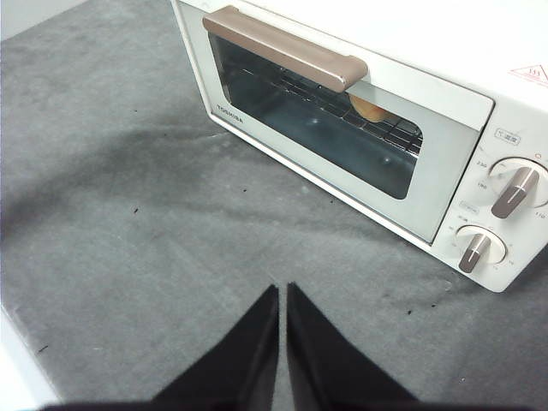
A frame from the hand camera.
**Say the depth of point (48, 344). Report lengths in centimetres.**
35.3 centimetres

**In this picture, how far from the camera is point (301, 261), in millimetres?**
382 millimetres

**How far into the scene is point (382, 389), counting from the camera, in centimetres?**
6.9 centimetres

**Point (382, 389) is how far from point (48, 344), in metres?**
0.378 metres

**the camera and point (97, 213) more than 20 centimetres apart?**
yep

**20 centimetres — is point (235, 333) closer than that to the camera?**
yep

